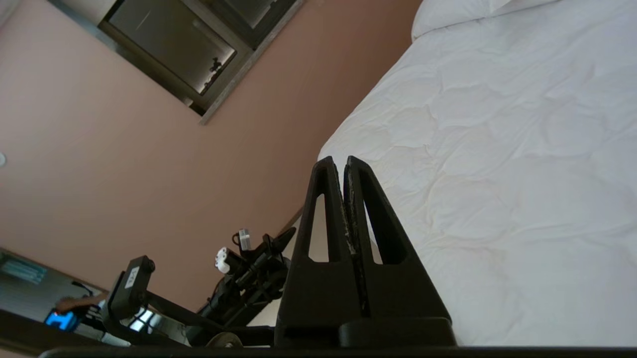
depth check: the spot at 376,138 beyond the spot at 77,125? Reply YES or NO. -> NO
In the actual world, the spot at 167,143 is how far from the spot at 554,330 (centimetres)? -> 224 cm
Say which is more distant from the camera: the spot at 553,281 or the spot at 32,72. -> the spot at 32,72
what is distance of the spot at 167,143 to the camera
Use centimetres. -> 219 cm
